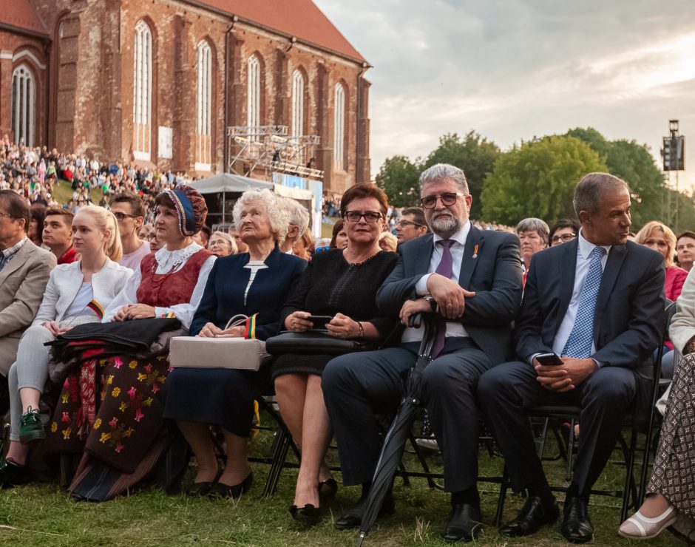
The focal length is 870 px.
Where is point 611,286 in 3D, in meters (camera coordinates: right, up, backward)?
(1.45, -0.07, -4.77)

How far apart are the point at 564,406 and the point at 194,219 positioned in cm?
309

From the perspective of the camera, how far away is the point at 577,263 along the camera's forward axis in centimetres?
500

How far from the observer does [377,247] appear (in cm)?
566

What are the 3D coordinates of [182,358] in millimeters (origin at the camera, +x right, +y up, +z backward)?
(-1019, -522, -5355)

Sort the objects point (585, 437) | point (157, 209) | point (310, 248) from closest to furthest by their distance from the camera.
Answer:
point (585, 437)
point (157, 209)
point (310, 248)

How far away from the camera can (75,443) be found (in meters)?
5.74

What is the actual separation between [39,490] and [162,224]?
6.49ft

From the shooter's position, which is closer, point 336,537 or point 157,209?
point 336,537

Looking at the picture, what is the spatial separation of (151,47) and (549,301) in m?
42.7

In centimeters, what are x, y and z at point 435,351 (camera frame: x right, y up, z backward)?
(50, -45, -499)

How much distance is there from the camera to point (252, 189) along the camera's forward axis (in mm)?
6316

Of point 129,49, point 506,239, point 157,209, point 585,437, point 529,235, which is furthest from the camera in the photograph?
point 129,49

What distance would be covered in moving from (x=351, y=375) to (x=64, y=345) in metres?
2.23

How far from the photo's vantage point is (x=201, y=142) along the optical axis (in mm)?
47719

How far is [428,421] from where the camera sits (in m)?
4.71

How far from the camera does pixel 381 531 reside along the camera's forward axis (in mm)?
4578

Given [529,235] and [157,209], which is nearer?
[157,209]

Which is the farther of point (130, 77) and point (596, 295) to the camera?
point (130, 77)

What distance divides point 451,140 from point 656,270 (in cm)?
7353

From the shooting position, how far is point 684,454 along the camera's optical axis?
3.99 meters

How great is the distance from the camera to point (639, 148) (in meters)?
76.4

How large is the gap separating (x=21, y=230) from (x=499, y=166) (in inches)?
2378
